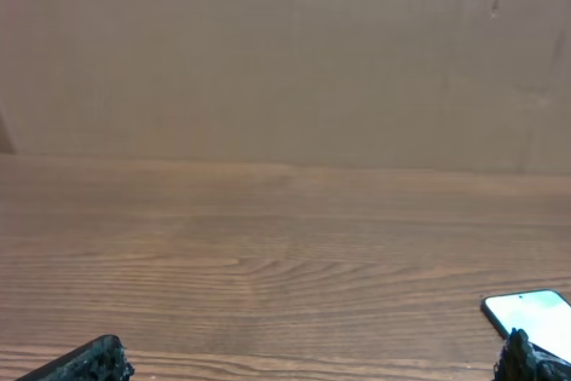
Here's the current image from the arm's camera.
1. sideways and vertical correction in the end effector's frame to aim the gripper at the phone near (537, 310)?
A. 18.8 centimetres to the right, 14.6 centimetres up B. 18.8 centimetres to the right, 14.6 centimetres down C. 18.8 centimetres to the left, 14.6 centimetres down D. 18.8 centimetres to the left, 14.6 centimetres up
B.
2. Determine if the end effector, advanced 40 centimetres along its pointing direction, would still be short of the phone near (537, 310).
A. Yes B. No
B.
